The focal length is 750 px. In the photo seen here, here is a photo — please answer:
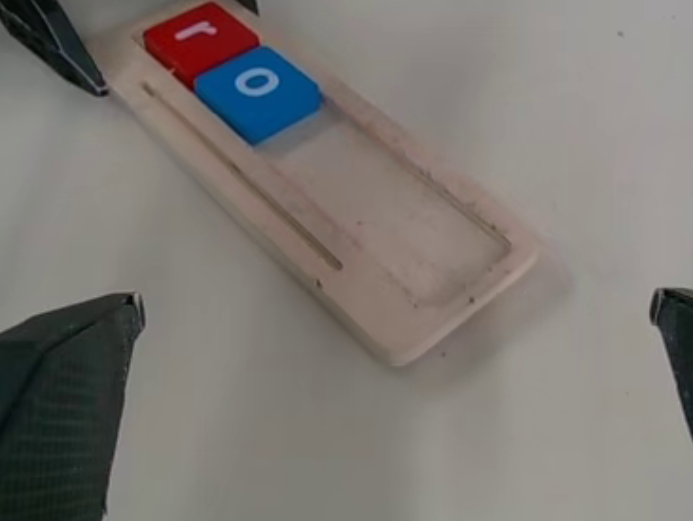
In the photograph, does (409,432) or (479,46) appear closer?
(409,432)

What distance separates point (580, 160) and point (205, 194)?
0.130 m

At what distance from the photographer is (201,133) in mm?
258

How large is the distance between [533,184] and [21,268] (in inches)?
6.58

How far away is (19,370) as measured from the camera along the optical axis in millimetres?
72

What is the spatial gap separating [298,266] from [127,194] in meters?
0.069

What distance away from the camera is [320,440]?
0.654 feet

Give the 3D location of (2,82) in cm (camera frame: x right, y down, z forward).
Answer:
(-13.2, -6.9, 29.0)

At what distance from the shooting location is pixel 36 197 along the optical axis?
0.253m

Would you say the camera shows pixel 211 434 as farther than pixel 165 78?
No

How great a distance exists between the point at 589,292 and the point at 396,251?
60 mm

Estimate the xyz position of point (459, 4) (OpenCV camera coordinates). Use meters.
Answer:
(0.048, -0.108, 0.316)

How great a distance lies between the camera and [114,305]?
3.81 inches

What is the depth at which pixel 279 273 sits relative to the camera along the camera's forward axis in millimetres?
234

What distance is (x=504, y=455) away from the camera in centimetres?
19.7

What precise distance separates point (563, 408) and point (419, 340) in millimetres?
44

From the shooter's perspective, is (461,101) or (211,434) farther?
(461,101)

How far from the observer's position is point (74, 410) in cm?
8.1

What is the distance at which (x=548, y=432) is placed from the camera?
201 mm

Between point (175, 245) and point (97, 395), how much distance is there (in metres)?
0.156

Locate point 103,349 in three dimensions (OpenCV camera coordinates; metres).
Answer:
(-0.029, 0.011, 0.091)
